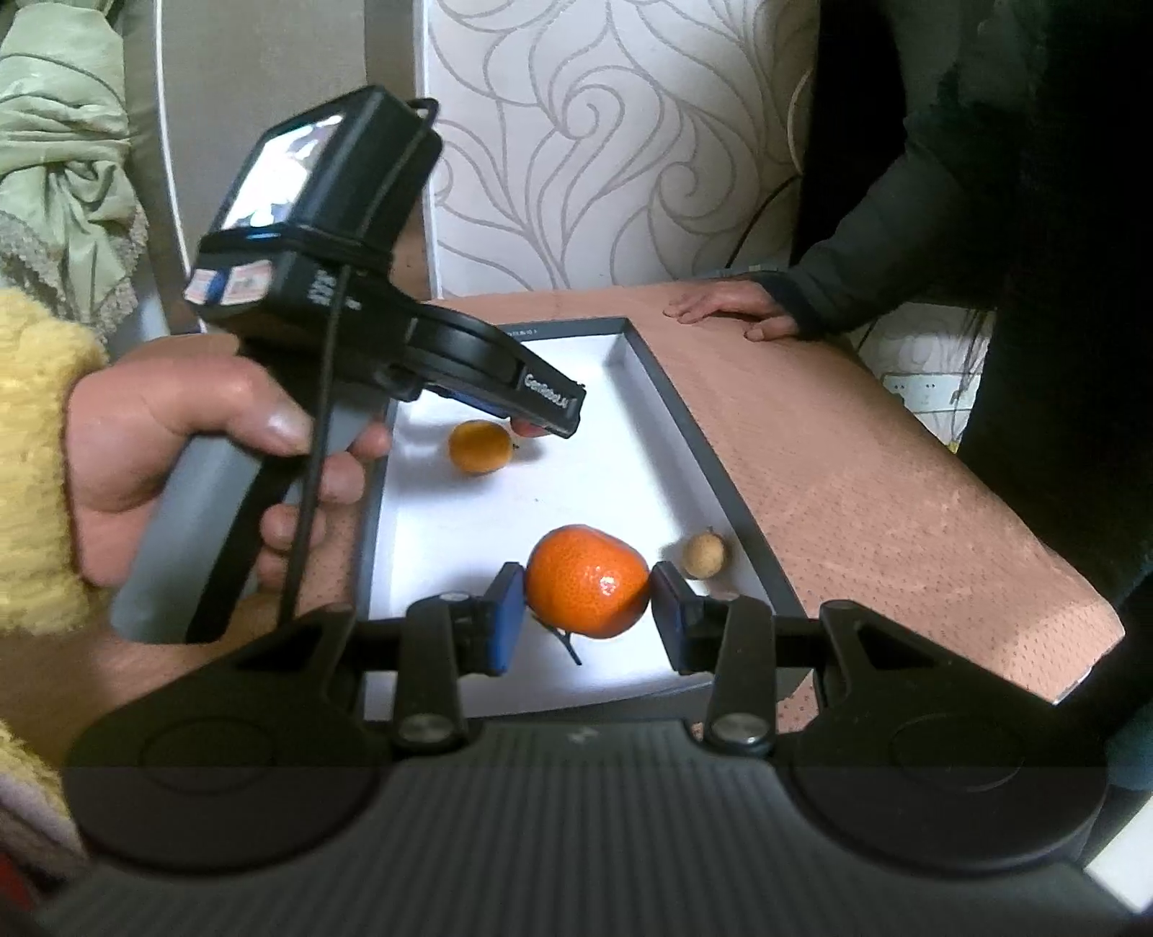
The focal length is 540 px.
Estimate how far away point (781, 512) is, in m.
0.299
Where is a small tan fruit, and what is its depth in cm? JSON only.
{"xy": [706, 554], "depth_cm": 24.8}
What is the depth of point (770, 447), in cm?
35.2
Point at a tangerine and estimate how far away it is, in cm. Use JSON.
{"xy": [586, 584], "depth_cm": 13.1}
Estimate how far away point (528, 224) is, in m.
0.640
